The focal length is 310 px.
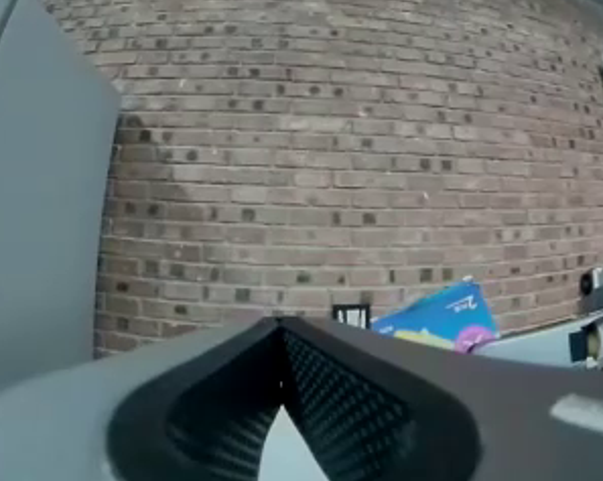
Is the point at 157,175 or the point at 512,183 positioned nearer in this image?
the point at 157,175

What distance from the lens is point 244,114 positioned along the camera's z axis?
0.873 m

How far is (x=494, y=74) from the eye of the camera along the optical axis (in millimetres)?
975

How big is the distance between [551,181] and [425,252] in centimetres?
62.4

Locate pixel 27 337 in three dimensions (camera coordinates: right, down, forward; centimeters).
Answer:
(-53.9, 22.8, 48.4)

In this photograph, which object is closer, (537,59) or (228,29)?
(228,29)

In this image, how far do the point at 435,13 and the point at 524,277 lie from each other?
104.7 centimetres

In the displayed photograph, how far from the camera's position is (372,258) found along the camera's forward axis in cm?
91.9

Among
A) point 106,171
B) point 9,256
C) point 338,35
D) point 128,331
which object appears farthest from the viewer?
point 338,35

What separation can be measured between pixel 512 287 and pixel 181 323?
1071 millimetres

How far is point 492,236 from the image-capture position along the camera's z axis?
965mm

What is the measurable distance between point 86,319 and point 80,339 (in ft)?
0.186

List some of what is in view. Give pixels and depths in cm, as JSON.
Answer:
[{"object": "box", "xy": [437, 315], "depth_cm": 23.1}]

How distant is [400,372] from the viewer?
2.86 inches

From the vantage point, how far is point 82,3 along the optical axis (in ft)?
2.574

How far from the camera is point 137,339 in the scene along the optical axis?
84.2 cm

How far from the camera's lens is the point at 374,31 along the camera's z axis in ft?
3.020

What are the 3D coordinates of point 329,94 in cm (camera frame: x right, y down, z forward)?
(9.9, -46.5, 90.2)
